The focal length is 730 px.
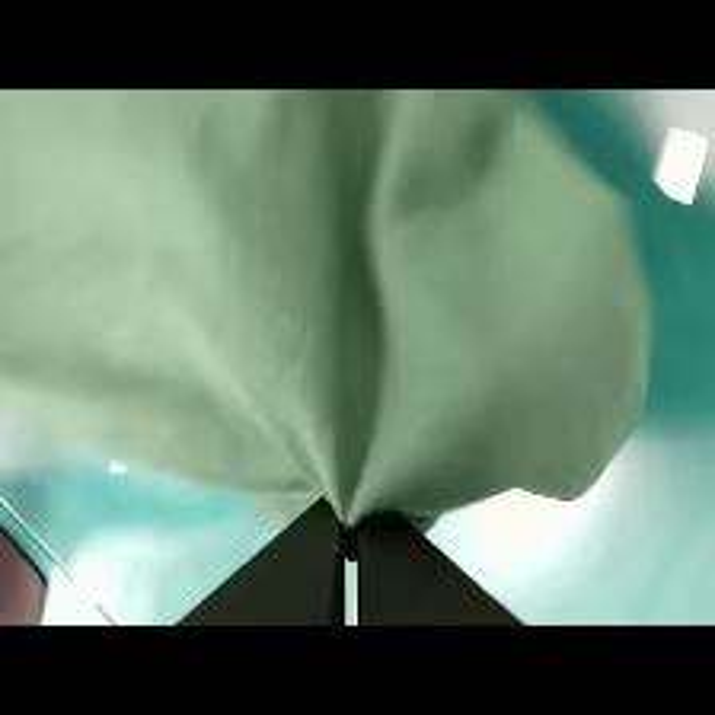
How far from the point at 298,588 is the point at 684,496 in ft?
0.555

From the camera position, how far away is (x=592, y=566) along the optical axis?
0.253 metres

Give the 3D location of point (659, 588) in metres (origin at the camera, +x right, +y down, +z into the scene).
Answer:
(0.114, 0.063, 0.241)

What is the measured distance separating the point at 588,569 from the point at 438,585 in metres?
0.161

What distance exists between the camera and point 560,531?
0.843ft

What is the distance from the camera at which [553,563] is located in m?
0.259

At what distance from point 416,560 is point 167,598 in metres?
0.311

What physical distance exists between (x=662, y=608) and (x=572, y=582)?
0.029 m

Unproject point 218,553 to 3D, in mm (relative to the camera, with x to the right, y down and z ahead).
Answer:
(-47, 81, 378)

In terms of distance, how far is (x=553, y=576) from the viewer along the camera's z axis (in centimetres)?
26.0

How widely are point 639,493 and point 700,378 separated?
0.043 metres

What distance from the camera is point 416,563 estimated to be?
0.407 ft

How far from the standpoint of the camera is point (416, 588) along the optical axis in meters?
0.115

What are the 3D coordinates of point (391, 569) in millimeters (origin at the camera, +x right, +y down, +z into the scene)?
(13, 29, 123)

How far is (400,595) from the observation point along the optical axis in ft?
0.373

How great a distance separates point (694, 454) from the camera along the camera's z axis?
23.0 cm

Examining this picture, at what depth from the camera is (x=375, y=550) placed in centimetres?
13.3
